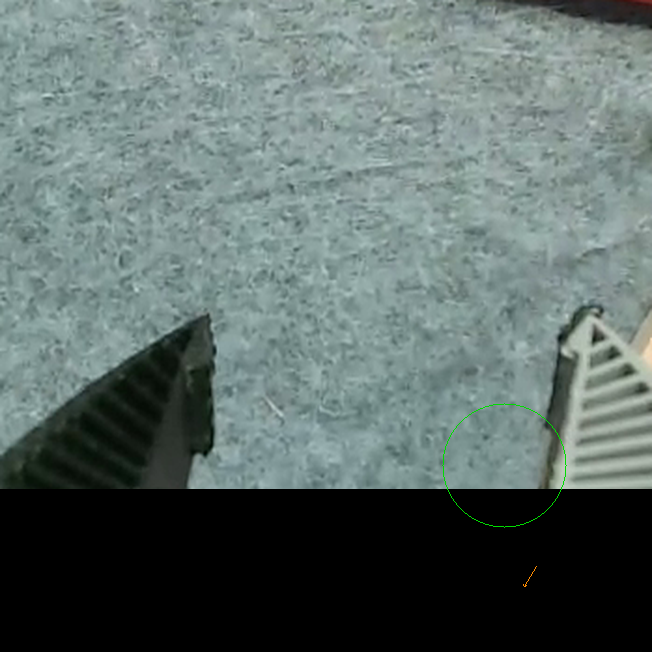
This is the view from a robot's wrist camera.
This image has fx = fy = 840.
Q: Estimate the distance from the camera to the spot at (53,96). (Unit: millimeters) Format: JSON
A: {"result_mm": 179}
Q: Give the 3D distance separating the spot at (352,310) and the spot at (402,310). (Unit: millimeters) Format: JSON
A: {"result_mm": 10}
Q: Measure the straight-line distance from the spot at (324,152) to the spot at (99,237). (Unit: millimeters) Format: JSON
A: {"result_mm": 51}
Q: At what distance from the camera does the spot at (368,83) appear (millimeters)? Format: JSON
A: {"result_mm": 183}
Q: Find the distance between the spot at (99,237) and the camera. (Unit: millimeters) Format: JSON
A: {"result_mm": 175}
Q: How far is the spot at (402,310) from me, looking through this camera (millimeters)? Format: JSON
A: {"result_mm": 176}
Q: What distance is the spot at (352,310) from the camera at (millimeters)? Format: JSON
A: {"result_mm": 175}
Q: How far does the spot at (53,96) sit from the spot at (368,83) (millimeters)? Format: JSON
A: {"result_mm": 69}
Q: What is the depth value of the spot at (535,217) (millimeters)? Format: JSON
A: {"result_mm": 180}
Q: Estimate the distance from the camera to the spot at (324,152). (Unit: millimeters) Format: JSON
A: {"result_mm": 180}
